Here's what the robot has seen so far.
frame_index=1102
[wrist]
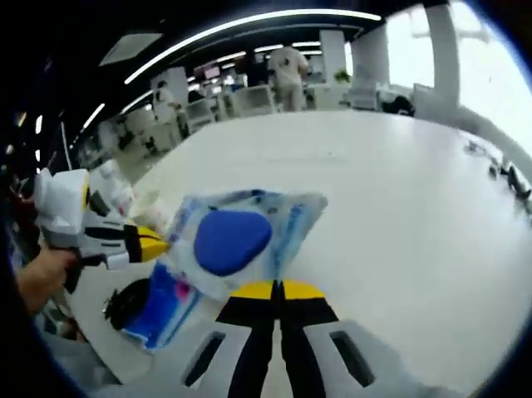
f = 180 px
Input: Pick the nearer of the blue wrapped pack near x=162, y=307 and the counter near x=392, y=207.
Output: the blue wrapped pack
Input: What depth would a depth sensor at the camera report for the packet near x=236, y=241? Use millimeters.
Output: 160 mm
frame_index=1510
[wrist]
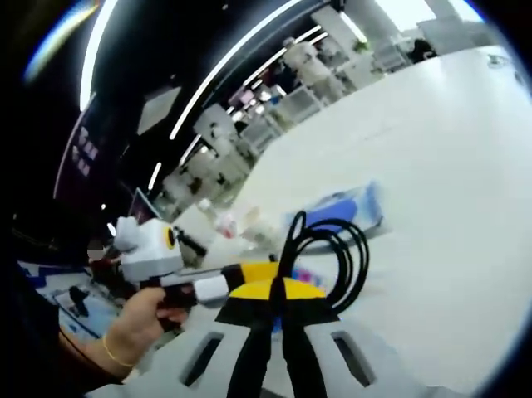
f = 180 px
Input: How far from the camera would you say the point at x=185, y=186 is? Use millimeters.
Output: 4728 mm
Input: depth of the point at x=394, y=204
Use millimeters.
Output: 242 mm
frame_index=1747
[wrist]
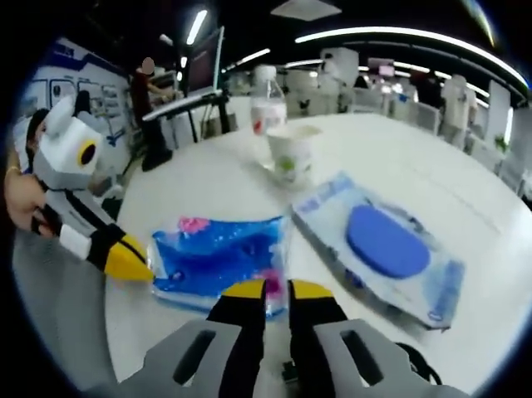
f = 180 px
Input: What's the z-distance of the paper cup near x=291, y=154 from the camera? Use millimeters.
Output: 211 mm
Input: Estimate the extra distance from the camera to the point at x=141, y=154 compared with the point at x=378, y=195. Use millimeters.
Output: 2616 mm
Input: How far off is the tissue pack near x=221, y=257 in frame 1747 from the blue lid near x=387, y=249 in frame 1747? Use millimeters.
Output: 159 mm
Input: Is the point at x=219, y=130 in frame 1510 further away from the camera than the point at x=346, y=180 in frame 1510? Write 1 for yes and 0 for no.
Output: 1
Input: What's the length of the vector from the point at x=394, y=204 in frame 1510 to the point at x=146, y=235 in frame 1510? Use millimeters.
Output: 347 mm
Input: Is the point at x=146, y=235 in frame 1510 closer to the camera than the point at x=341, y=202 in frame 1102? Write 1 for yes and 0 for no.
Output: 1
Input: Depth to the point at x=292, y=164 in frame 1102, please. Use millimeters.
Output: 420 mm
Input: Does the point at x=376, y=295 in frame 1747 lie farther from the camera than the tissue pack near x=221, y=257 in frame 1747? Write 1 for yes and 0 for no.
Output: 0
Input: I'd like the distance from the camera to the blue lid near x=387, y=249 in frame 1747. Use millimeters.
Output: 143 mm
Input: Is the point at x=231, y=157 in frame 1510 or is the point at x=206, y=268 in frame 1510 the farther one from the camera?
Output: the point at x=231, y=157 in frame 1510
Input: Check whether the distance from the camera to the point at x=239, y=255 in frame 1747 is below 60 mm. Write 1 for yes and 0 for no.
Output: 0
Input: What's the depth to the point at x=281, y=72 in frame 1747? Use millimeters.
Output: 3841 mm
